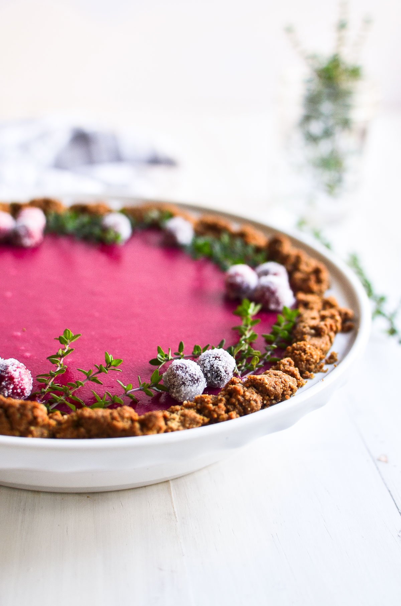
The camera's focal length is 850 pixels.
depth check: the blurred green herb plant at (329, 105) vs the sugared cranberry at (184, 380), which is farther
The blurred green herb plant is more distant.
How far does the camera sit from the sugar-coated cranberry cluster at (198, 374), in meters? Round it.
It's roughly 0.33 m from the lens.
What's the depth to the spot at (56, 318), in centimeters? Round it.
About 39 cm.
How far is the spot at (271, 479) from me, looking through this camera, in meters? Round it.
That's 0.33 m.
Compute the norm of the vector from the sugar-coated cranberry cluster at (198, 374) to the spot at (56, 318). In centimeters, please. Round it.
I'd say 9 cm.
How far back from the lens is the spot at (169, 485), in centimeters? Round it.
Depth: 33 cm.
